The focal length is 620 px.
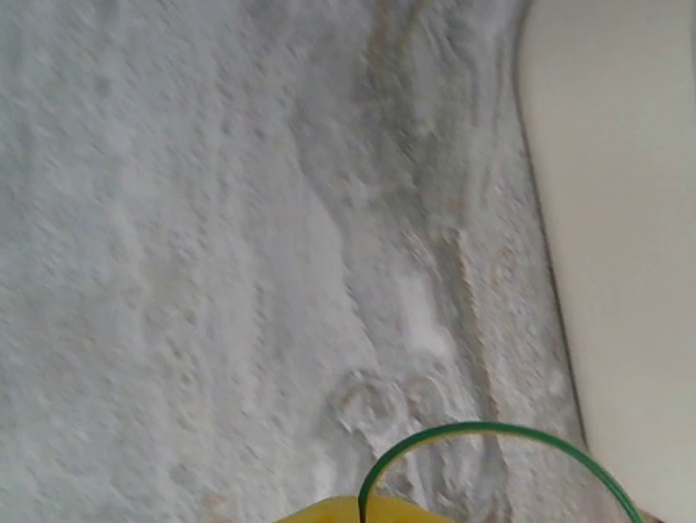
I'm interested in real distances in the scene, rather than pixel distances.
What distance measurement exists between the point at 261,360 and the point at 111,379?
0.043 m

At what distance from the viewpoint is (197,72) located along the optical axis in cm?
16.5

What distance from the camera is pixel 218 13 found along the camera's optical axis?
16.7 cm

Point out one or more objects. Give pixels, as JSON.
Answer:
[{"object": "thin green wire", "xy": [471, 425]}]

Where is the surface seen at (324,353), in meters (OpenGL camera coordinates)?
(-0.007, -0.029, -0.193)

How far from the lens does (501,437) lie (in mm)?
241

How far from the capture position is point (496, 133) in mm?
226

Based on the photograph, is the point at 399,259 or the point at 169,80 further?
the point at 399,259

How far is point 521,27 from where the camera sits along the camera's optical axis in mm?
228

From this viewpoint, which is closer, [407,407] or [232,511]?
[232,511]

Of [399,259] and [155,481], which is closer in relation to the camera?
[155,481]

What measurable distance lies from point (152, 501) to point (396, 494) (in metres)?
0.088

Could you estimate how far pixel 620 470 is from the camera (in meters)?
0.248

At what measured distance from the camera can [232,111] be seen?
6.74 inches

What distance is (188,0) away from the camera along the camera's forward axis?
0.163 metres

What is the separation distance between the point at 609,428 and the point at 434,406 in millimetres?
79

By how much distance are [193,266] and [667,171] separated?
0.451 feet

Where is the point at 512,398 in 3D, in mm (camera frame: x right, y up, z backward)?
(66, -55, -243)
